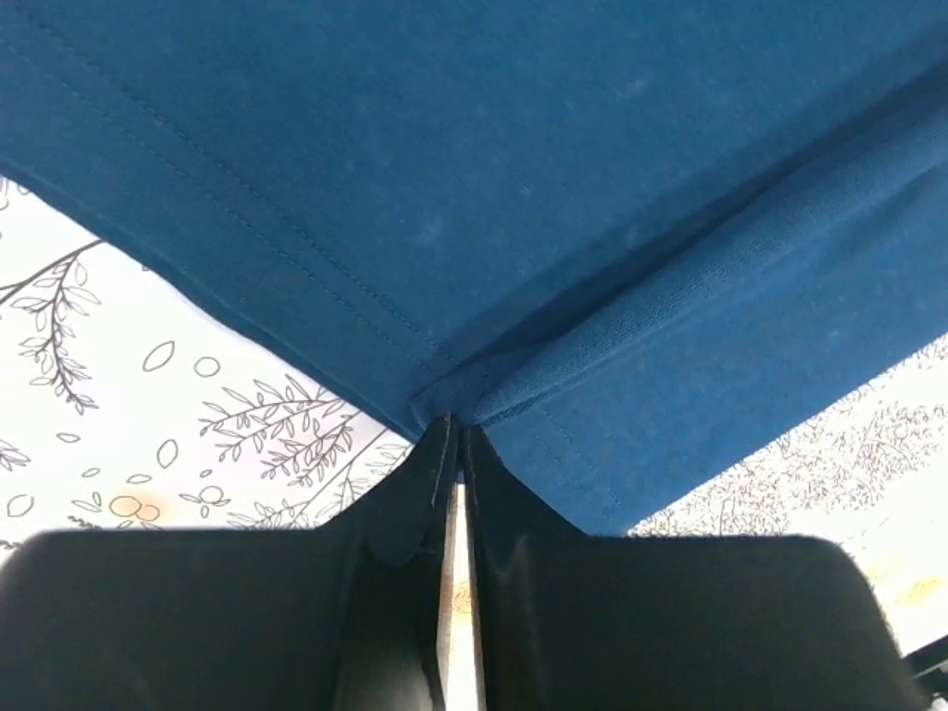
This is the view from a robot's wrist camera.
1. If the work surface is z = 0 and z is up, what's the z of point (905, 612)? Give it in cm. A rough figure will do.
0 centimeters
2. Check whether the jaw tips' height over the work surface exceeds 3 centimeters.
no
